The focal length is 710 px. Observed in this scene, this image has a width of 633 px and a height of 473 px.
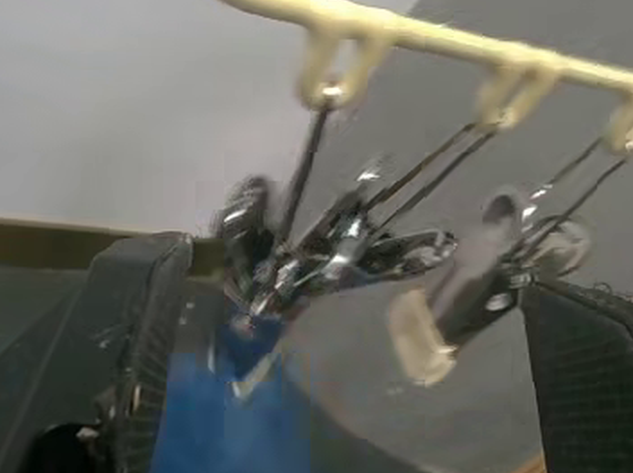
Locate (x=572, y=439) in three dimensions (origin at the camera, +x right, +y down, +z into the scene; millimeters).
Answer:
(32, 26, 88)

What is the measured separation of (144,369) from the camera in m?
0.071

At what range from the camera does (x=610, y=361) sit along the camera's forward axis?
0.081 m

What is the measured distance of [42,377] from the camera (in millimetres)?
66

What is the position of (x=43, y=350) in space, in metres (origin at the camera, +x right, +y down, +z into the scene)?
(-0.027, 0.011, 0.069)

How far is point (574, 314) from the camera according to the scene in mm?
92

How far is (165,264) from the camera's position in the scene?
0.086 m

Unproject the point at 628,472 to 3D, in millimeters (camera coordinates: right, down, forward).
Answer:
(34, 26, 76)

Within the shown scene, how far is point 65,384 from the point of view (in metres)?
0.065

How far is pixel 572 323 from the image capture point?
9.2 cm

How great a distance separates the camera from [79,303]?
7.5 centimetres

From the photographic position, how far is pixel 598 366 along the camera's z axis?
0.274ft
